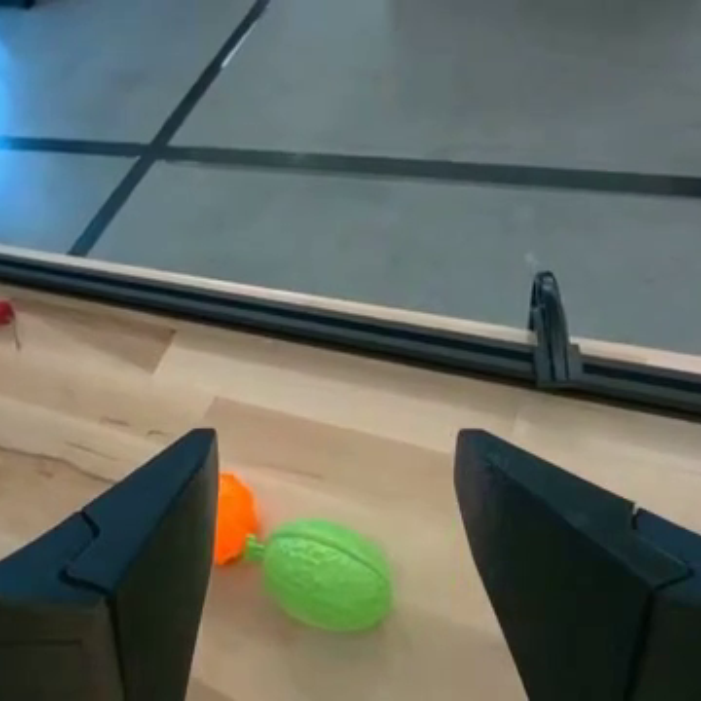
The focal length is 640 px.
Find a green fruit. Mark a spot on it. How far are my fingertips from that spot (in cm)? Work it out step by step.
Where the fingertips would meet: pixel (356, 458), depth ≈ 10.9 cm
Green fruit: pixel (324, 565), depth ≈ 30.6 cm
Ahead = object depth − fingertip depth = 30.6 − 10.9 = 19.7 cm
Right of the fingertips ≈ 0.4 cm
Down from the fingertips ≈ 8.6 cm
Total distance = √(ahead² + right² + down²) = √(19.7² + 0.4² + 8.6²) = 21.5 cm
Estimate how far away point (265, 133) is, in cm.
216.6
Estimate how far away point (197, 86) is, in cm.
244.7
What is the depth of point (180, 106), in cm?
239.6
